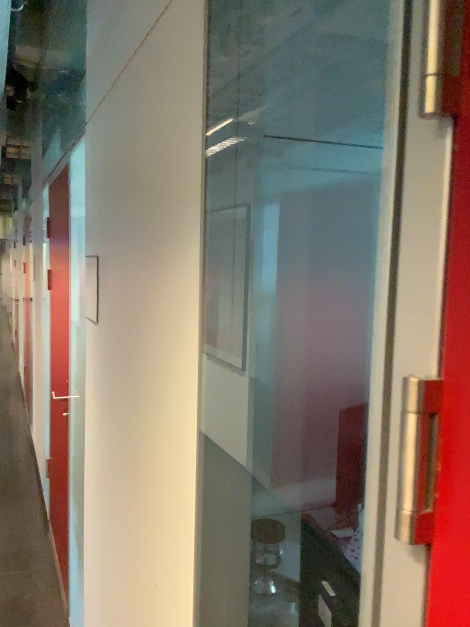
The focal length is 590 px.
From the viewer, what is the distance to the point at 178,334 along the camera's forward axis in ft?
3.31

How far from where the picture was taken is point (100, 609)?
197cm

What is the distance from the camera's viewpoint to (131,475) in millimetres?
1407

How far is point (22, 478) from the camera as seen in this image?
4.36 m

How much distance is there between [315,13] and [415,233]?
3.55ft

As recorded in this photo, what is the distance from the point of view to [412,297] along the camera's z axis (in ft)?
1.49

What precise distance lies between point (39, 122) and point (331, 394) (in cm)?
301

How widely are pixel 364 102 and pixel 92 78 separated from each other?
95 cm

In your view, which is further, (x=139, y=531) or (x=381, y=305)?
(x=139, y=531)

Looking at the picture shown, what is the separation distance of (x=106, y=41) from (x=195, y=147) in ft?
3.42

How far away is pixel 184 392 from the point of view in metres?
0.99

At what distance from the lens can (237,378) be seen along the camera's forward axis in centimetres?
93

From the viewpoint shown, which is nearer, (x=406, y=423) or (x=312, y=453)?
(x=406, y=423)

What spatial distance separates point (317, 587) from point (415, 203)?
0.93m

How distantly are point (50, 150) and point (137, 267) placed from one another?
2.83 meters

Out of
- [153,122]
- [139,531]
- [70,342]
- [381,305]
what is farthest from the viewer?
[70,342]

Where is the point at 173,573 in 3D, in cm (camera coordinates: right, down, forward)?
(-11, 47, 106)

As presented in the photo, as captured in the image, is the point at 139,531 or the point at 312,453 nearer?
the point at 139,531

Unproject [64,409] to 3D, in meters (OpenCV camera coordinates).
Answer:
(-0.88, 0.49, 3.03)

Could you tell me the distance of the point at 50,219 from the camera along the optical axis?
9.41 ft

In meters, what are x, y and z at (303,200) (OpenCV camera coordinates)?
(0.11, -0.18, 0.95)

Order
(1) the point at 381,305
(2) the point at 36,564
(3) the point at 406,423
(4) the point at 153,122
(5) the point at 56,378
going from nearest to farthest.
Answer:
(3) the point at 406,423, (1) the point at 381,305, (4) the point at 153,122, (5) the point at 56,378, (2) the point at 36,564

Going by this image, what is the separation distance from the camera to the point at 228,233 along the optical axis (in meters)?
0.90
